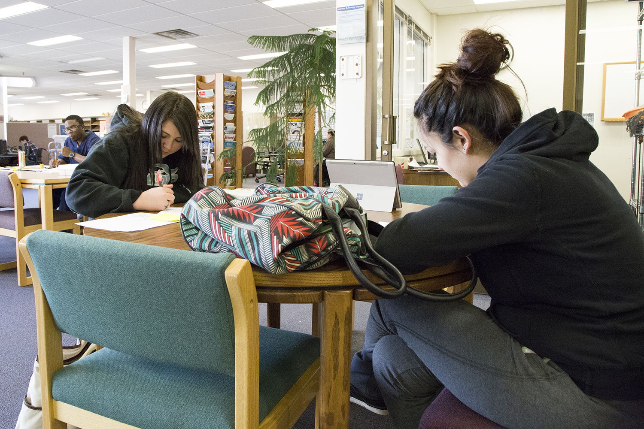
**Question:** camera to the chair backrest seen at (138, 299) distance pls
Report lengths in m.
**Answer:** Roughly 1.13 m.

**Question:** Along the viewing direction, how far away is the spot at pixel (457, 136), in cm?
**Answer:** The camera is 154 cm from the spot at pixel (457, 136).

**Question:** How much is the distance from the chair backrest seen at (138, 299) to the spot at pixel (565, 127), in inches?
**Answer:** Approximately 43 in.

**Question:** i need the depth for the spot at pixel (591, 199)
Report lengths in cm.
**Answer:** Around 127 cm.

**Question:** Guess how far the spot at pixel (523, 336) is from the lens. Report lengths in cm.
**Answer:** The depth is 133 cm.

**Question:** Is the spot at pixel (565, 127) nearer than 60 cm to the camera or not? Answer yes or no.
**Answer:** no

